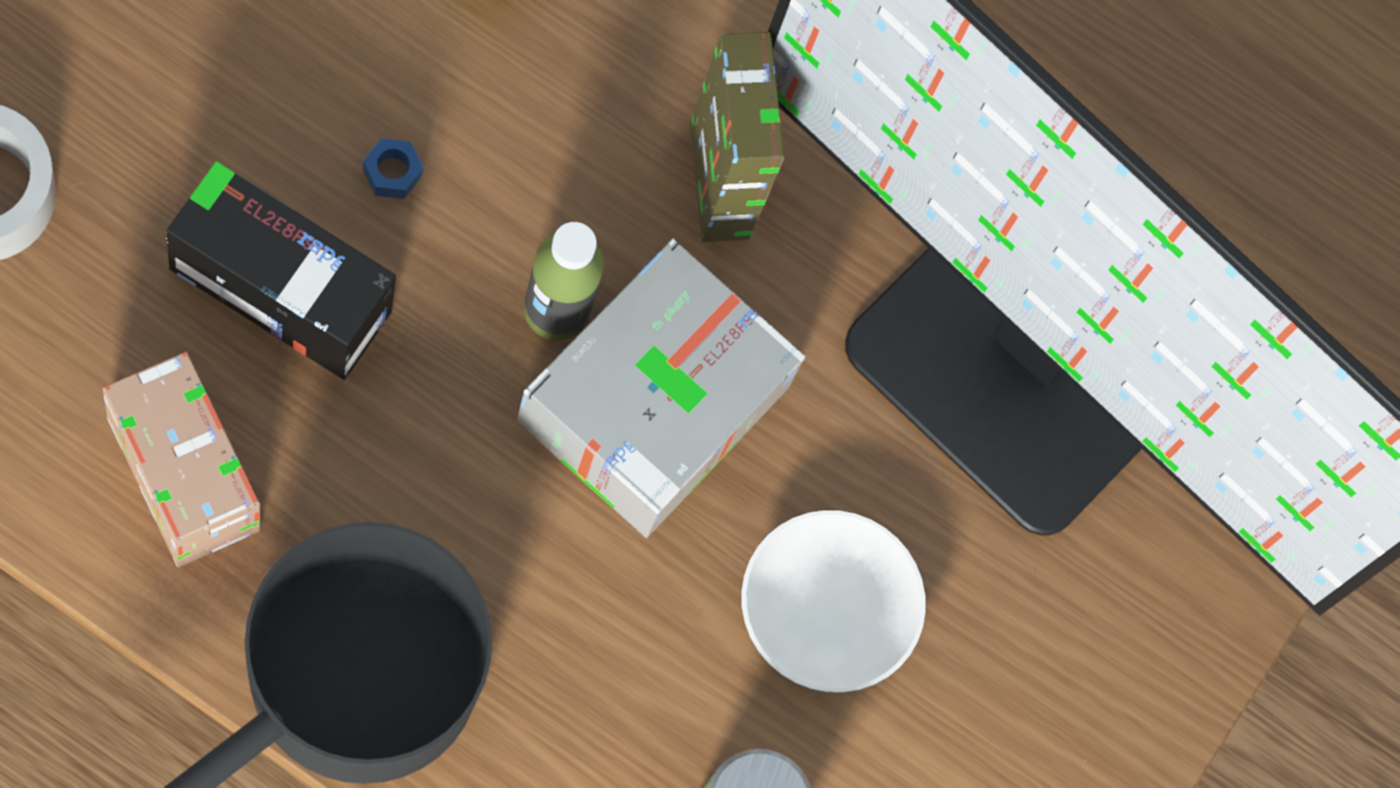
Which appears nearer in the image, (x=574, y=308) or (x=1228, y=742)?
(x=574, y=308)

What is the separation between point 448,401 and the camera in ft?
8.252

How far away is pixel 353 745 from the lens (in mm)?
2432

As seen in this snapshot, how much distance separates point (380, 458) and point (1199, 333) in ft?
2.011

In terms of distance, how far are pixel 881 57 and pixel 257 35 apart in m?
0.521

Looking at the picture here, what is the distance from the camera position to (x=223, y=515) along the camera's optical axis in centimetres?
238.6

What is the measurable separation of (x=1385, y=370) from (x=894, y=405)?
15.07 inches

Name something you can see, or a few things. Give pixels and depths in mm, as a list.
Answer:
- nut (399, 153): 2550 mm

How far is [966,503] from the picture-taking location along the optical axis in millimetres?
2542

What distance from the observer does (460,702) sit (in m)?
2.450

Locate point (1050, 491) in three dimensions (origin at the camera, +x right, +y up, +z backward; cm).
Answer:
(26.0, -7.2, -254.2)

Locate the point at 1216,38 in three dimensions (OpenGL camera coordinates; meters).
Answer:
(0.402, 0.277, -2.672)

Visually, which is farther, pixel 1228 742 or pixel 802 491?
pixel 1228 742

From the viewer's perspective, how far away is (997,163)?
2.313 meters

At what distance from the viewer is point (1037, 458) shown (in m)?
2.548

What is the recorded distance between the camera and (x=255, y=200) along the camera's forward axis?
2.445m

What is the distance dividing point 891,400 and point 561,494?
0.257 meters
